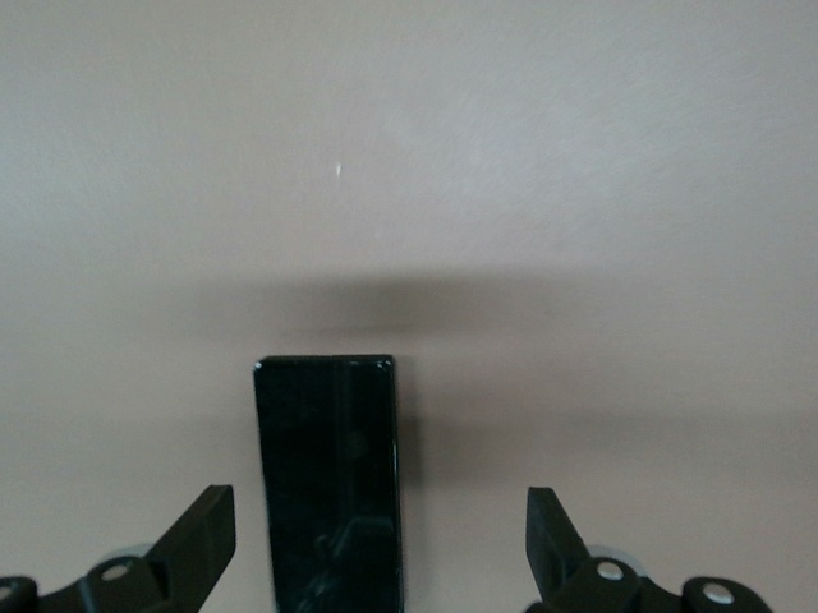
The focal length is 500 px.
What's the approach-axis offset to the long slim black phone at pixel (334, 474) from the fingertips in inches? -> 2.9 in
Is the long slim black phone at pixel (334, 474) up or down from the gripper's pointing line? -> down
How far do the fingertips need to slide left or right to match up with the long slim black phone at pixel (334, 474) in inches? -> left: 1.1 in
